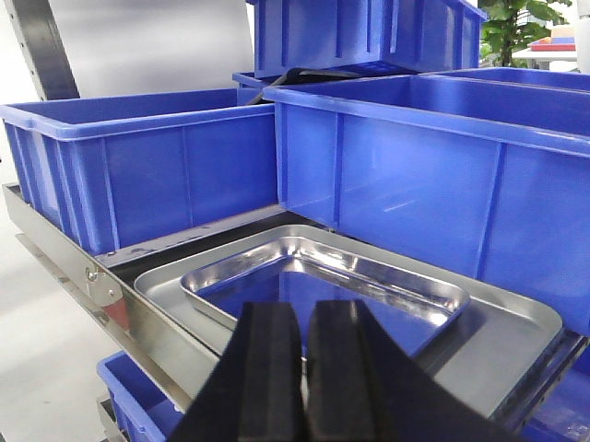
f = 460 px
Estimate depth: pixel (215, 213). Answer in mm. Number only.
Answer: 667
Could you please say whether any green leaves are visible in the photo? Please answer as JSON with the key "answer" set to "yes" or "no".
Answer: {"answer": "yes"}
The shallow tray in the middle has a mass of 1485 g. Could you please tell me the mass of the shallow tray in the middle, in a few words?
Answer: 1485 g
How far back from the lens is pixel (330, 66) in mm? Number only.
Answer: 879
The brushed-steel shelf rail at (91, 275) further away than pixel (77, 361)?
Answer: no
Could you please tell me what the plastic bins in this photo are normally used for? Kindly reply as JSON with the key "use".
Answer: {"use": "storing and carrying items"}
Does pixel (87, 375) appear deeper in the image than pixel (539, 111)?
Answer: yes
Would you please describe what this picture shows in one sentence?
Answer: A shallow silver metal tray sits among several blue plastic bins and metal rails, with dark gripper fingers at the bottom edge and some green leaves in the background.
